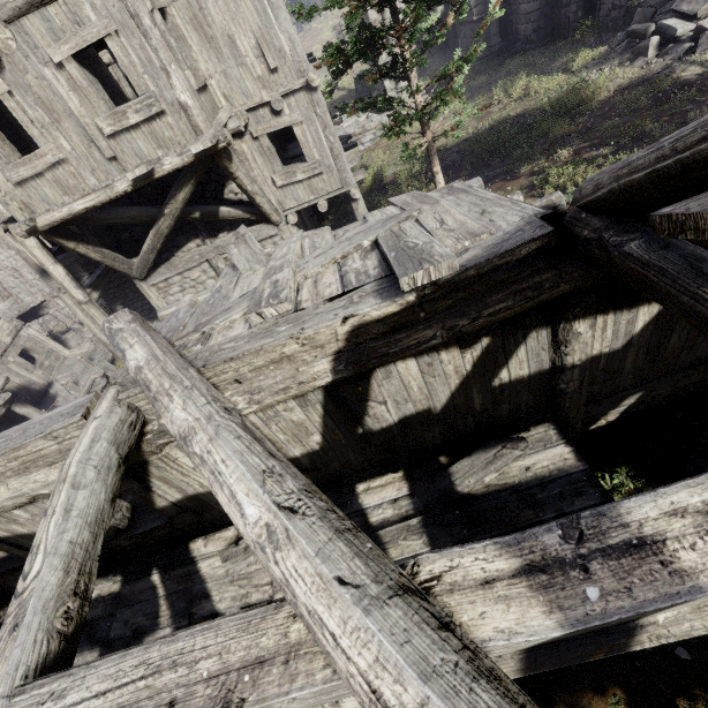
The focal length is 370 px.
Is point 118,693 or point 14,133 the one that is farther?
point 14,133

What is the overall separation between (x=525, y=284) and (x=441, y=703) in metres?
3.14

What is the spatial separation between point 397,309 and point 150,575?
5.71m

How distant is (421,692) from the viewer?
118 centimetres

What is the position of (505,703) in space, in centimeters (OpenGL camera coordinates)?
(47, -110, -117)

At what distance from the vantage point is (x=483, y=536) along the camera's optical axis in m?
4.47

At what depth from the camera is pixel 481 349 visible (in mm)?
4088

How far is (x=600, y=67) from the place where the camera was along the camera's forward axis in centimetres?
1394

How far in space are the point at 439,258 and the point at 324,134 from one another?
859cm

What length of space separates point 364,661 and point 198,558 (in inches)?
211

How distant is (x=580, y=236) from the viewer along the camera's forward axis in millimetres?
3087

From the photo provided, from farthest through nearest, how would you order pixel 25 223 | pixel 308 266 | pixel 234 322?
pixel 25 223 → pixel 308 266 → pixel 234 322

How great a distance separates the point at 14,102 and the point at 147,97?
2436mm

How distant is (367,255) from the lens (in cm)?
415

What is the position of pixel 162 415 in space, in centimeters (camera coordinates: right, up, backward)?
(-138, -44, -264)

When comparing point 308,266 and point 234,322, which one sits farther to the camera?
point 308,266

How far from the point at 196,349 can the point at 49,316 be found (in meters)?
29.7

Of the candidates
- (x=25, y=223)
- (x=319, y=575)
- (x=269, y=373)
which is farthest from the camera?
(x=25, y=223)

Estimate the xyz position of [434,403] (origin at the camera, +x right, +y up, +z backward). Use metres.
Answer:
(1.00, -0.61, -4.62)

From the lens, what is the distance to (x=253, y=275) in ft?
17.3

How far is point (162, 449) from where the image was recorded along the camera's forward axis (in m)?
4.01

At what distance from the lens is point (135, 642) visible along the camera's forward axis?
500 centimetres
